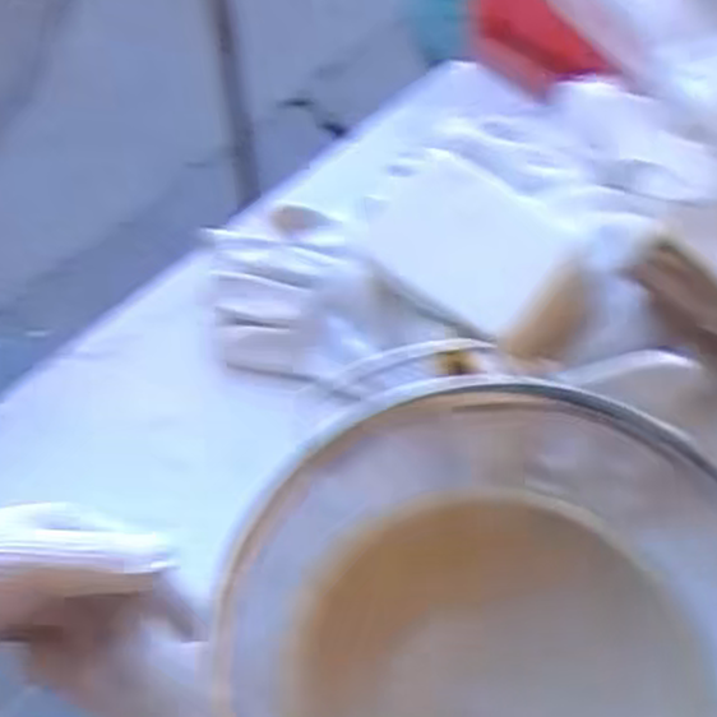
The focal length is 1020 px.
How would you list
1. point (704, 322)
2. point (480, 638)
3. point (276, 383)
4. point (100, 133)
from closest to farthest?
point (480, 638) → point (704, 322) → point (276, 383) → point (100, 133)

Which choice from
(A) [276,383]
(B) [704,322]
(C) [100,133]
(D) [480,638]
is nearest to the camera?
(D) [480,638]

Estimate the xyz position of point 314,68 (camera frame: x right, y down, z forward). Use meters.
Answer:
(-0.082, -0.552, 1.967)

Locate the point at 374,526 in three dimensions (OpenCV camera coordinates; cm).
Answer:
(0.8, 8.3, 50.5)

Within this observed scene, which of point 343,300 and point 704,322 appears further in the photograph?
point 343,300

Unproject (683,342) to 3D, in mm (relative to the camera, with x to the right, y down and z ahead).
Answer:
(175, -8, 545)

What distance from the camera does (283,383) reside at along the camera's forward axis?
0.60 metres

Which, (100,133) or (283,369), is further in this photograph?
(100,133)

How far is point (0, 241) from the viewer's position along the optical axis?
178.2cm

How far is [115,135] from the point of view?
6.293ft

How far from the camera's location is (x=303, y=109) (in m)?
1.95

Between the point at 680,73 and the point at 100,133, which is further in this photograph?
the point at 100,133

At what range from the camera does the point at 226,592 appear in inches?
16.93

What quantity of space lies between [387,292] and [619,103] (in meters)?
0.18

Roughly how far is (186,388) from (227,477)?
63 millimetres

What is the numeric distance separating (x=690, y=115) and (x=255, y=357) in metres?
0.29

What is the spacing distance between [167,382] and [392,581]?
0.19m

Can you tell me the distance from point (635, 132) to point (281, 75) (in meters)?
1.44

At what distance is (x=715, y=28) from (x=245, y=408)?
35.4cm

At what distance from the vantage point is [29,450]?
0.59 m

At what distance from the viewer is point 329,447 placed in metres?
0.47

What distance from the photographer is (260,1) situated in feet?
6.54

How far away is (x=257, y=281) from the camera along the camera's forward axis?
0.62m
